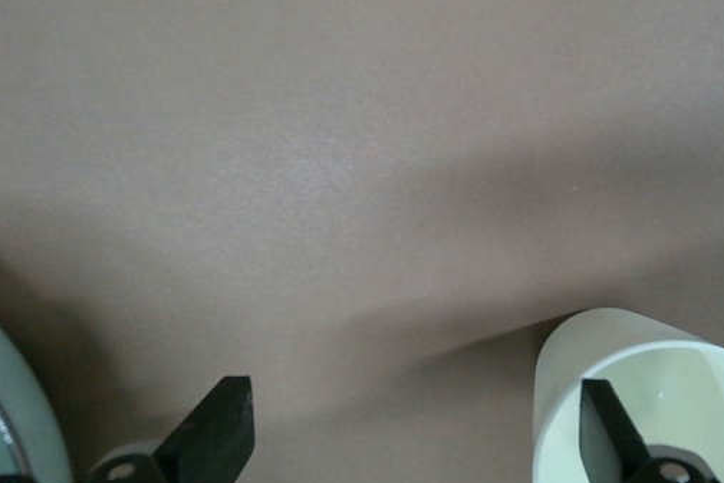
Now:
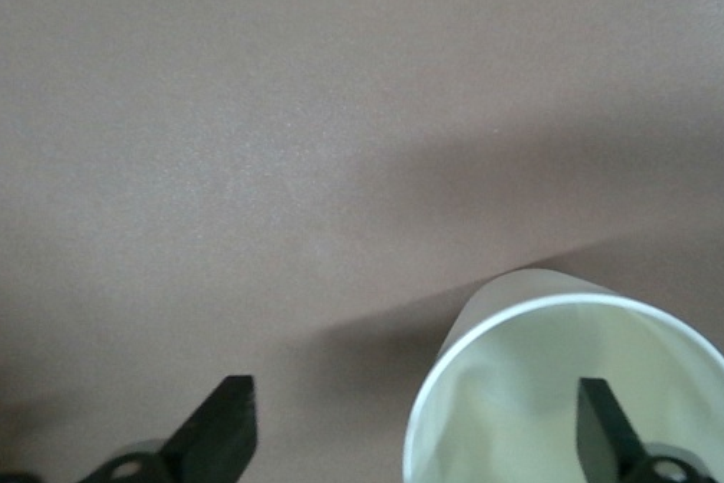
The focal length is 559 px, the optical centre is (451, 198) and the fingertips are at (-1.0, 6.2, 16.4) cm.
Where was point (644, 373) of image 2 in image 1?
[714, 400]
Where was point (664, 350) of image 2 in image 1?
out of view
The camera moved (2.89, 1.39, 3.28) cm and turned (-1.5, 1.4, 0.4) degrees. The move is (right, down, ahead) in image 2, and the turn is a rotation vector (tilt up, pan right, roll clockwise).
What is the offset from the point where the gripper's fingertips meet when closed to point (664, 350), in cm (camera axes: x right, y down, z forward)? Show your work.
Same point in image 1: out of view, so can't triangulate
Depth ≈ 17.4 cm
Right of the camera = (x - centre x) × depth / focal length = (664 - 451) × 17.4 / 559 = 6.6 cm
Down from the camera = (y - centre y) × depth / focal length = (350 - 198) × 17.4 / 559 = 4.7 cm
Offset = (right, down, depth) - fingertips = (6.6, 4.7, 17.4) - (-1.0, 6.2, 16.4) = (7.6, -1.5, 1.0) cm
Between the fingers? no
